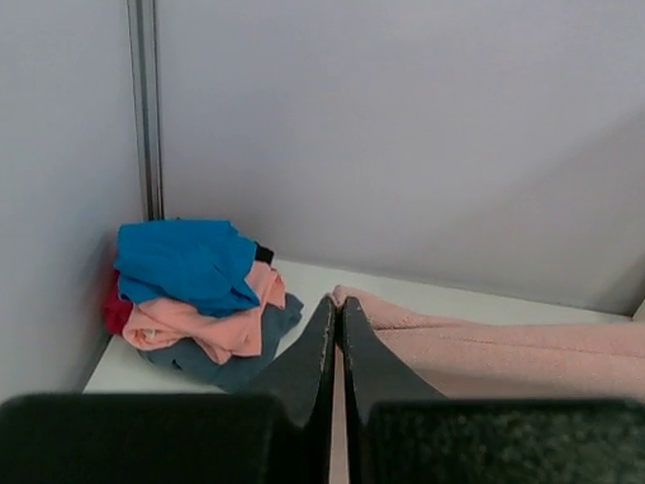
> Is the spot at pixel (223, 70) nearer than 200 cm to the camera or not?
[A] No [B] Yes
[B]
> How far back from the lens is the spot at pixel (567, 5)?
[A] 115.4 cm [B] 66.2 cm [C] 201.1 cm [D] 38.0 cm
[B]
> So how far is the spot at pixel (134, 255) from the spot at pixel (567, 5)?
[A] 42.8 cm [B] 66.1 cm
[B]
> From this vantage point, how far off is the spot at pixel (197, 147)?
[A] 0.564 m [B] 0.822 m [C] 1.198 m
[B]
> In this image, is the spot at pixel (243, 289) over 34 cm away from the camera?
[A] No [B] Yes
[B]
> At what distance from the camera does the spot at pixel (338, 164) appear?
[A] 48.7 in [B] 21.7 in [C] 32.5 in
[C]
